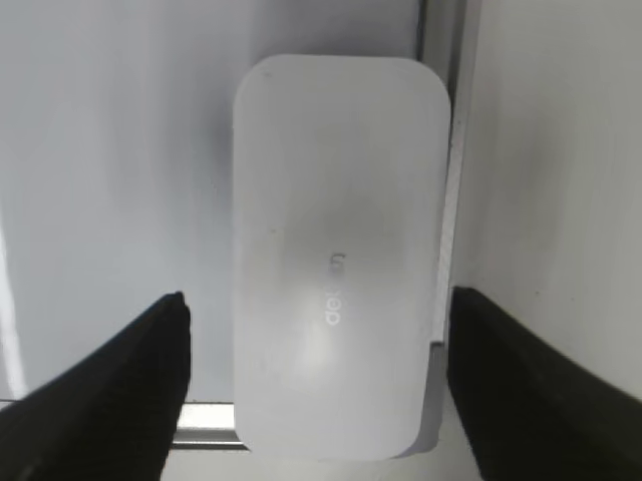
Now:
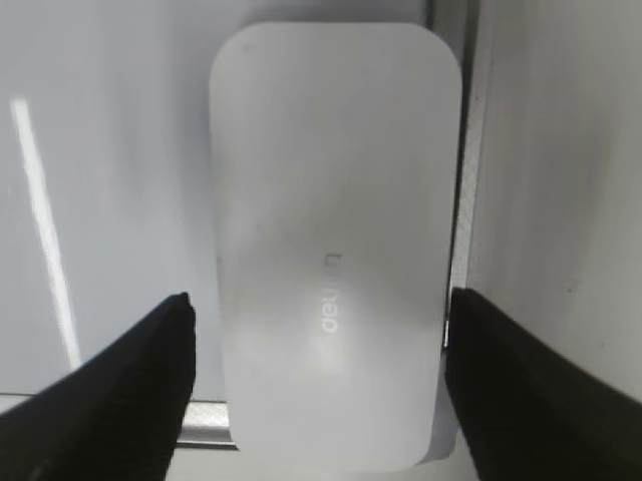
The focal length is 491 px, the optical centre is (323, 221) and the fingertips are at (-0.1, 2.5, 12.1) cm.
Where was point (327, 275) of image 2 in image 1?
[332, 273]
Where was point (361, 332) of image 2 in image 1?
[360, 325]
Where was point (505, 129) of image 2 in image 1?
[482, 149]
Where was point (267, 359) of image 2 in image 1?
[274, 354]
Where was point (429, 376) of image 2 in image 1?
[418, 369]
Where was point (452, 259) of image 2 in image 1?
[438, 262]
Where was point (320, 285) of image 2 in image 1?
[324, 282]
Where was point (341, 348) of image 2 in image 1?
[341, 342]
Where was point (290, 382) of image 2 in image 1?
[294, 376]
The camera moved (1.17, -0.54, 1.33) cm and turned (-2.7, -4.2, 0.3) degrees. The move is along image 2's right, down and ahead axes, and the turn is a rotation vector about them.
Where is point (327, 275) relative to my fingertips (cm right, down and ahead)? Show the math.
In image 1: (332, 273)
Lens distortion: small
Without the rotation = (332, 273) rotated by (2.7, 4.2, -0.3) degrees = (368, 250)
Disparity in x = 368 - 327 = 41 px
Pixels from centre = 368 - 323 = 45 px
Depth = (focal length * move right - pixels from centre * move ahead) / disparity = (491 * 1.17 - 45 * 1.33) / 41 = (574.47 - 59.85) / 41 = 514.62 / 41 = 12.6 cm
Right of the camera = (x - centre x) * depth / focal length = (327 - 323) * 12.6 / 491 = 0.1 cm
Down from the camera = (y - centre y) * depth / focal length = (275 - 221) * 12.6 / 491 = 1.4 cm
From the fingertips = (right, down, depth) - fingertips = (0.1, 1.4, 12.6) - (-0.1, 2.5, 12.1) = (0.2, -1.1, 0.5) cm
Is that point where the fingertips would close? maybe
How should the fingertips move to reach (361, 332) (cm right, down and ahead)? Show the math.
In image 1: (360, 325)
Lens distortion: small
Without the rotation = (360, 325) rotated by (2.7, 4.2, -0.3) degrees = (396, 302)
Disparity in x = 396 - 361 = 35 px
Pixels from centre = 396 - 323 = 73 px
Depth = (focal length * move right - pixels from centre * move ahead) / disparity = (491 * 1.17 - 73 * 1.33) / 35 = (574.47 - 97.09) / 35 = 477.38 / 35 = 13.6 cm
Right of the camera = (x - centre x) * depth / focal length = (361 - 323) * 13.6 / 491 = 1.1 cm
Down from the camera = (y - centre y) * depth / focal length = (332 - 221) * 13.6 / 491 = 3.1 cm
From the fingertips = (right, down, depth) - fingertips = (1.1, 3.1, 13.6) - (-0.1, 2.5, 12.1) = (1.2, 0.6, 1.5) cm
Is that point where the fingertips would close? maybe
